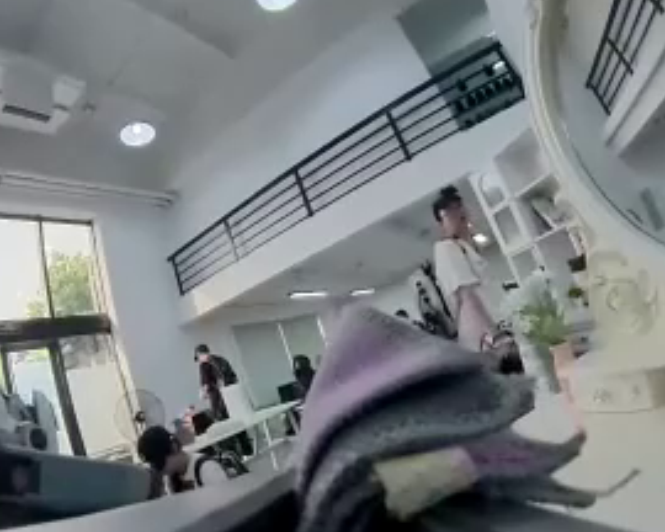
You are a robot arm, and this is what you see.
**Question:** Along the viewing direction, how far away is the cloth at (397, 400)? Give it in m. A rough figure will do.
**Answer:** 0.09 m.

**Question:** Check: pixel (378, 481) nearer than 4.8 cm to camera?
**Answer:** No.

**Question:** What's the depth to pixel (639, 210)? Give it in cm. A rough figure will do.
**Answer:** 58 cm.

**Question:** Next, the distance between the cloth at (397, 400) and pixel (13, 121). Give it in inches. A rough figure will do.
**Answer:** 218 in.

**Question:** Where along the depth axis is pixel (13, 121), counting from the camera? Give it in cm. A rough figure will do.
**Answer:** 357 cm.

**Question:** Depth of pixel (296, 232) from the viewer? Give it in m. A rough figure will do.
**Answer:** 4.90 m.

